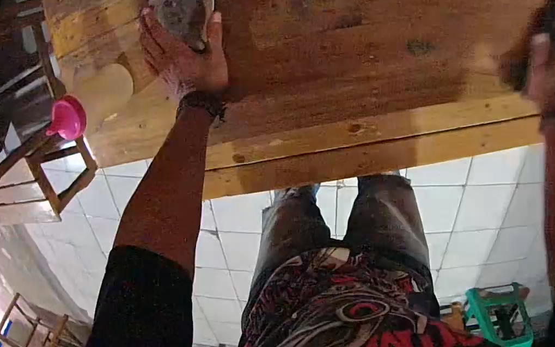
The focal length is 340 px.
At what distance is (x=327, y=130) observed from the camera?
2.570 feet

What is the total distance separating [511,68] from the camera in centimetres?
41.0

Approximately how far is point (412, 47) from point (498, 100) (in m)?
0.403

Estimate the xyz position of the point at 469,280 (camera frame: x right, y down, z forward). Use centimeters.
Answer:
(114.9, 70.8, 176.6)

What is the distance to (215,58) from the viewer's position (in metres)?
0.464

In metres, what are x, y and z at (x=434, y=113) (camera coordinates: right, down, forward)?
(0.364, -0.138, 0.712)

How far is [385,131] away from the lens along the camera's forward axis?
76.0cm

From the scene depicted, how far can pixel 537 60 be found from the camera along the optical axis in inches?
15.27

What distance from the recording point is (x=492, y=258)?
1622 mm

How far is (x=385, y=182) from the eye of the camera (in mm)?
885

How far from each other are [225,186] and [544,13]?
0.840m

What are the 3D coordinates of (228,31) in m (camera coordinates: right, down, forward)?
(-0.079, -0.199, 0.453)

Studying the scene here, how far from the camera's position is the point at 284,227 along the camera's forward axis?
0.801 metres

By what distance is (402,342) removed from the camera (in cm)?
27.2
